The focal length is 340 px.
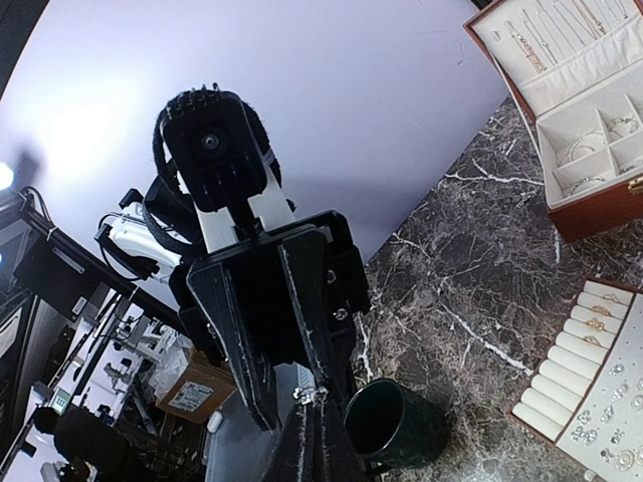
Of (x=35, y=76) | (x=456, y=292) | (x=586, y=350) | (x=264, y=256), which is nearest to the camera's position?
(x=264, y=256)

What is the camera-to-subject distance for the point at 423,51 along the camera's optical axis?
61.4 cm

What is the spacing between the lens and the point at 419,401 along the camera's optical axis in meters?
0.310

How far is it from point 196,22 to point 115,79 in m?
0.201

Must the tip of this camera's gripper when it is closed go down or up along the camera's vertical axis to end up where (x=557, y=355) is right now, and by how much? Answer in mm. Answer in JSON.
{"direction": "down", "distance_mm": 52}

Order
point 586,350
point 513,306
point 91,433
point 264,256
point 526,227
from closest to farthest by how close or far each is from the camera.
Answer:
point 264,256 → point 586,350 → point 513,306 → point 526,227 → point 91,433

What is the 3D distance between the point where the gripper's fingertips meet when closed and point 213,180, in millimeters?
105

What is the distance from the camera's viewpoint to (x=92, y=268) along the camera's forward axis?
27.91 inches

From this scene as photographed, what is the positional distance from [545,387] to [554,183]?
0.241 meters

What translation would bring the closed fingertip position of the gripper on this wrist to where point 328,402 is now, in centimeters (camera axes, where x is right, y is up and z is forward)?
(0.4, 0.7, -0.5)

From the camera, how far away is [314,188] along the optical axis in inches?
27.46

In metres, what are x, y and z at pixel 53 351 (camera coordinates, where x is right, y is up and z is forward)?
(-3.349, -1.426, 3.437)

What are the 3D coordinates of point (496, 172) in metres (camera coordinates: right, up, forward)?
(0.308, 0.116, 0.511)

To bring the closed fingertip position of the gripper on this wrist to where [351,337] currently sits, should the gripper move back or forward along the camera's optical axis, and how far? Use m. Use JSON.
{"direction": "forward", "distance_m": 0.090}

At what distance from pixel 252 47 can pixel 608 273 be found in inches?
26.18

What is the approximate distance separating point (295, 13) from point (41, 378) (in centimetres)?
485.4

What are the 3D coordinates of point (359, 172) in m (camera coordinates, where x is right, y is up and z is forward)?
(0.096, 0.143, 0.693)

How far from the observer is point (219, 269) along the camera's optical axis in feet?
0.499

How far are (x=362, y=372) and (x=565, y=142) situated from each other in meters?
0.461

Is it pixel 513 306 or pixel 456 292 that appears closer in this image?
pixel 513 306

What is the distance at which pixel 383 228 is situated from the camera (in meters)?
0.739

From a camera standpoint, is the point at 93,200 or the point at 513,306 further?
the point at 93,200

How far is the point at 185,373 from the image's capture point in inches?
31.43

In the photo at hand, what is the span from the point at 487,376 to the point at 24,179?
95.6 cm

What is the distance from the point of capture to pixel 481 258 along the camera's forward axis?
439 millimetres

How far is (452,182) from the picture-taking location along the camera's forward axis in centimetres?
61.1

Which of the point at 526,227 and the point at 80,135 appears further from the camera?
the point at 80,135
